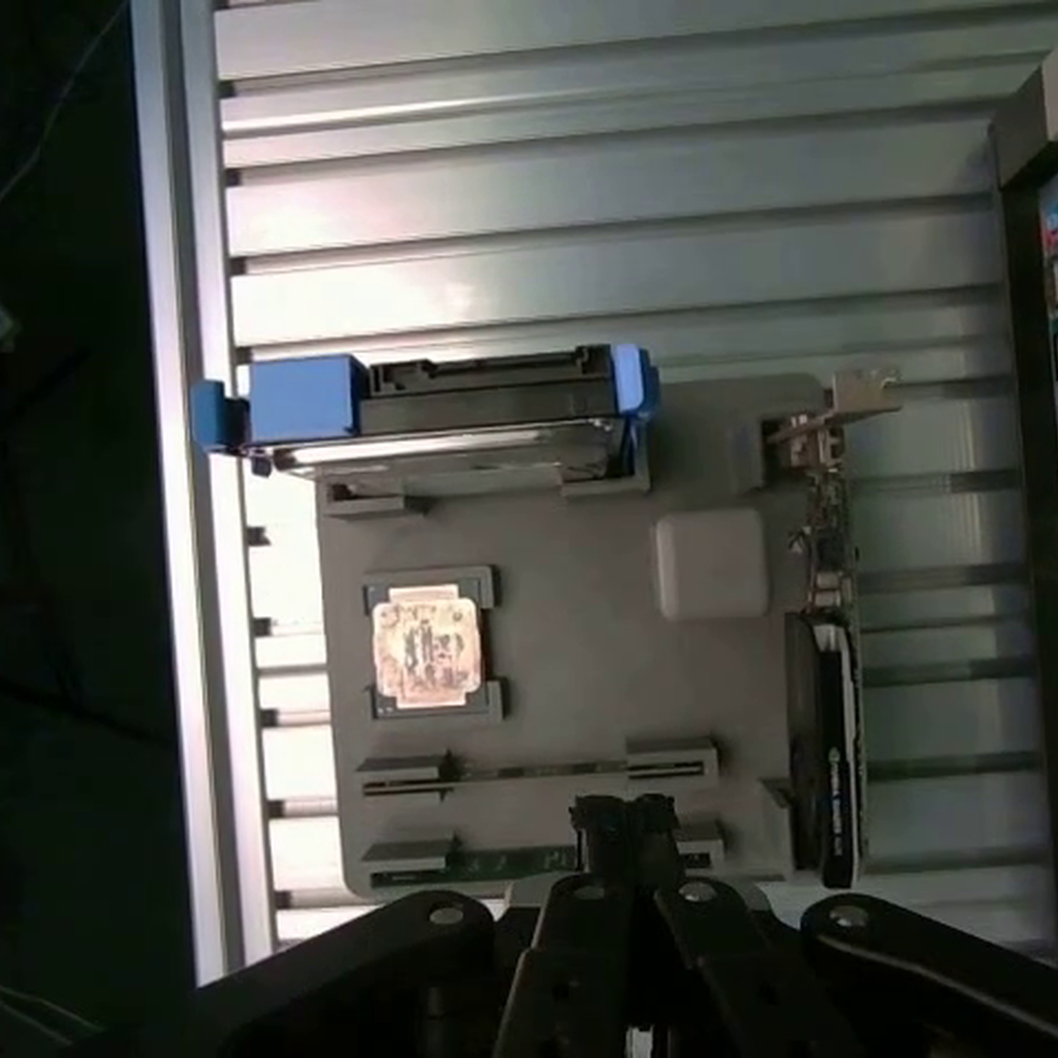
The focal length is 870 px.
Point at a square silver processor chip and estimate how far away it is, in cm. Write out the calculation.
Position in the image: (424, 627)
Edges: (423, 588), (431, 709)
Size in pixels = √((431 - 423)² + (709 - 588)²) = 121 px
Actual size ≈ 4.9 cm
Distance = focal length × actual size / size in pixels = 870 × 4.9 / 121 = 35.2 cm
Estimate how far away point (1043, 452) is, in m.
0.347
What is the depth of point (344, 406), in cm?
21.6
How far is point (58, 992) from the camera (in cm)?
125.0
